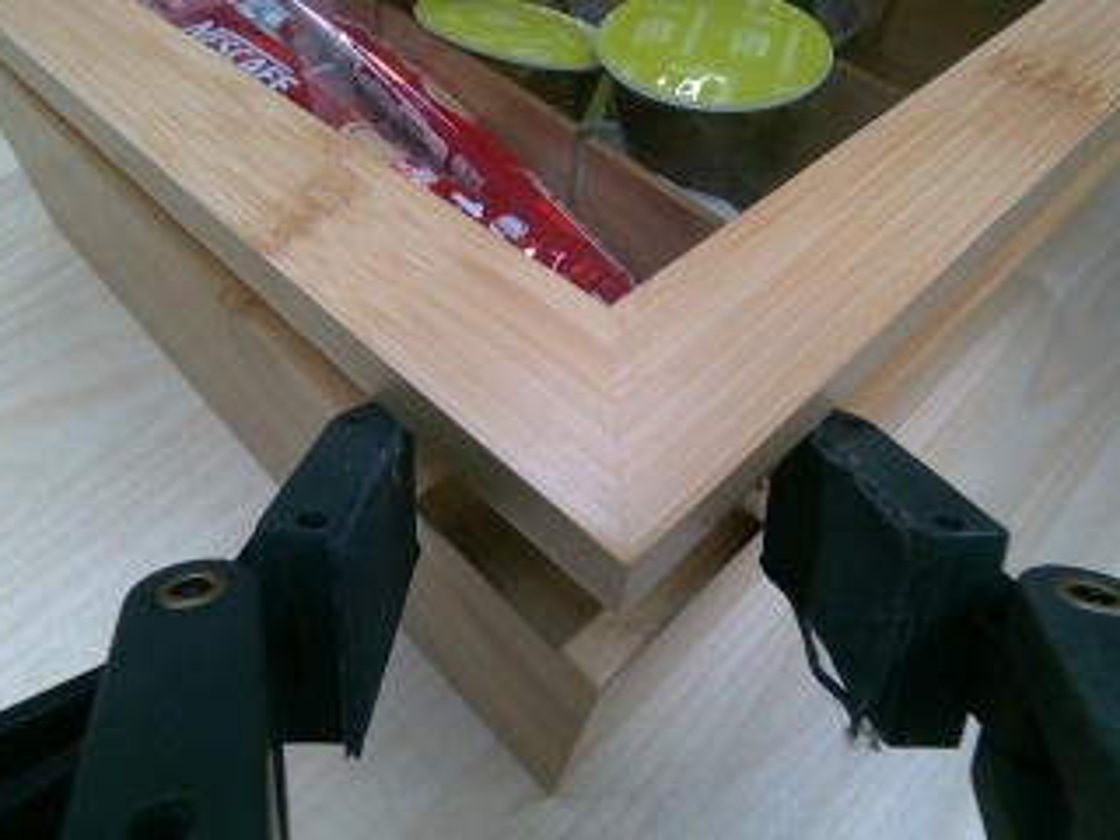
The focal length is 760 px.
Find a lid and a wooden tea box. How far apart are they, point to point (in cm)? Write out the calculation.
Lid: at (715, 57), depth ≈ 16.7 cm
Wooden tea box: at (607, 418), depth ≈ 7.9 cm
Difference in the image plane ≈ 8.6 cm
Depth difference = 16.7 - 7.9 = 8.8 cm
Distance = √(difference in the image plane² + depth difference²) = √(8.6² + 8.8²) = 12.3 cm
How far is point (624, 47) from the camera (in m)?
0.172
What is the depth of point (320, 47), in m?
0.171
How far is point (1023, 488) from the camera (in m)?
0.203
